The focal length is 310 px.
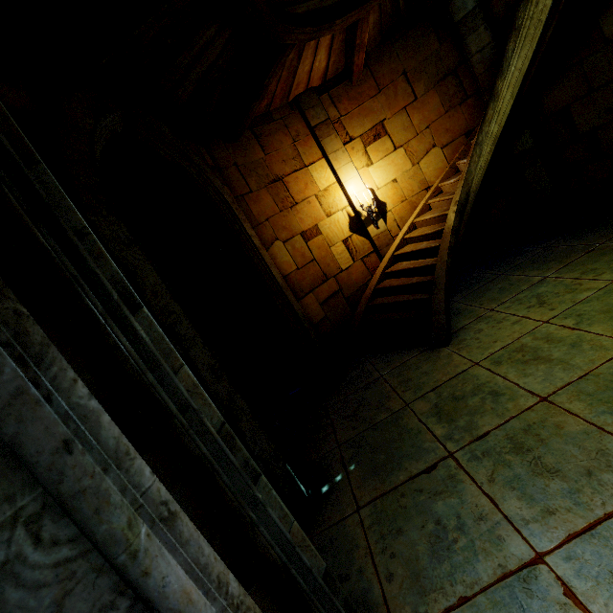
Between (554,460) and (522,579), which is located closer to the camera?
(522,579)

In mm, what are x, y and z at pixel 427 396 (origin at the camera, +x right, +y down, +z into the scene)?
(1669, 1234, 4223)

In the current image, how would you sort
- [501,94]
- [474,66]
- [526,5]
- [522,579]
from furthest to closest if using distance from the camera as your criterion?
[474,66] → [501,94] → [526,5] → [522,579]

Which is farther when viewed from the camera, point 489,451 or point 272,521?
point 489,451

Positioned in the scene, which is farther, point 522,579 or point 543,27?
point 543,27

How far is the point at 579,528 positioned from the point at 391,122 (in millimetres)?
7984

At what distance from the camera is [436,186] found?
725 centimetres

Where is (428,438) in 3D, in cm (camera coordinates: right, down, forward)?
(141, 152, 354)

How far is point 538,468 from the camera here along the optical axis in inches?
102

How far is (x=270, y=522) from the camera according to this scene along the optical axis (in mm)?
1646

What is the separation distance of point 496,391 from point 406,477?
1489 mm

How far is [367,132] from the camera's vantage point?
7477mm

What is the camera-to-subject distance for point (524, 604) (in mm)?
1915

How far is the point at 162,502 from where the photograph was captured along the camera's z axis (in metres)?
0.75

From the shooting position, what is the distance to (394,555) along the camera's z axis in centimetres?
260

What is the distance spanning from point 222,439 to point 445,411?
3.12 metres

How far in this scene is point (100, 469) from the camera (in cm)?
59

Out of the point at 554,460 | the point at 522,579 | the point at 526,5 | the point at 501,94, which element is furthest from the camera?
the point at 501,94

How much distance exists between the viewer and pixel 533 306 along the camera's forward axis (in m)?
4.76

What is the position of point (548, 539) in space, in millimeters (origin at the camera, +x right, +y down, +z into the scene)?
(1684, 1624, 2135)

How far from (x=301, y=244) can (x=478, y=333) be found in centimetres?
406

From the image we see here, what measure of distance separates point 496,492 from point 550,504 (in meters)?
0.37

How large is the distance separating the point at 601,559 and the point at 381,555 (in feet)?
4.97
